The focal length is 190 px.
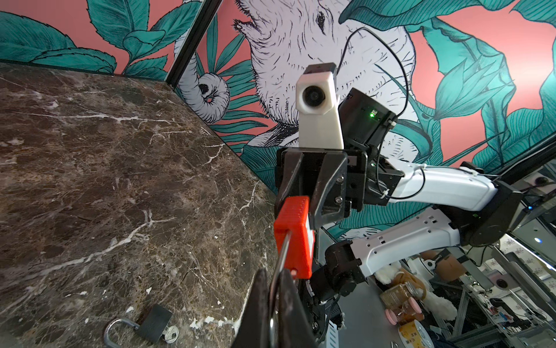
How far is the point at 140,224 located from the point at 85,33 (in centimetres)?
45.6

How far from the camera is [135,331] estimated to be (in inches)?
9.44

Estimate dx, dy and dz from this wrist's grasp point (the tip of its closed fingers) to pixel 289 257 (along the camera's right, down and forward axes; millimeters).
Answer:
(12, 3, 32)

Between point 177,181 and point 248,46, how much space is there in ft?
1.63

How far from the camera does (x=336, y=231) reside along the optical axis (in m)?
0.79

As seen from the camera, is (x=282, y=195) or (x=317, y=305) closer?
(x=282, y=195)

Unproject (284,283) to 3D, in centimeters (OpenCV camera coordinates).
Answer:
(0.5, 4.5, 8.1)

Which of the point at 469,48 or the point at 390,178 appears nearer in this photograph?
the point at 390,178

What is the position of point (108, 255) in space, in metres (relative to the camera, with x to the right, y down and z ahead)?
(-0.226, 0.113, 0.269)

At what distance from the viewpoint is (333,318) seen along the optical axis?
0.49 metres

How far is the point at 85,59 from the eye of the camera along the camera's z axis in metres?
0.48

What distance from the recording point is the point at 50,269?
224 millimetres

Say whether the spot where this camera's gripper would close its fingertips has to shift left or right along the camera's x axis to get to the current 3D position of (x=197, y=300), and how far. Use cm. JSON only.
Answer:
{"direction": "left", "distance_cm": 11.7}

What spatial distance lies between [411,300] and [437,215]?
441 mm

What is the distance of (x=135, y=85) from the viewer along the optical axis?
22.05 inches

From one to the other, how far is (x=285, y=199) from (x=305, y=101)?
0.293 ft

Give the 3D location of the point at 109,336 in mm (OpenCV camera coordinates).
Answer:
(-185, 181, 222)

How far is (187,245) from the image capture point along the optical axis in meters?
0.36

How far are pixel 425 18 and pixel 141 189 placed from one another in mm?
803

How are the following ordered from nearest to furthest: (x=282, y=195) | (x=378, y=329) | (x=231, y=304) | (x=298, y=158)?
(x=282, y=195)
(x=298, y=158)
(x=231, y=304)
(x=378, y=329)

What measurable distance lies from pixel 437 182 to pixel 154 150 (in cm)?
56.1

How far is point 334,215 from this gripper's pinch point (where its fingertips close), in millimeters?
113

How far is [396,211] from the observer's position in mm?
706

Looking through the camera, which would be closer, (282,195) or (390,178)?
(282,195)

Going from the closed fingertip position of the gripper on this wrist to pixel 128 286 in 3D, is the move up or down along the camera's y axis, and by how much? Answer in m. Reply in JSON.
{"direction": "down", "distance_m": 0.099}

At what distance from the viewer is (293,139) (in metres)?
0.72

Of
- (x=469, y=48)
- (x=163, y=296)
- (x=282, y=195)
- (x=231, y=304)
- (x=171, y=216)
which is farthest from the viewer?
(x=469, y=48)
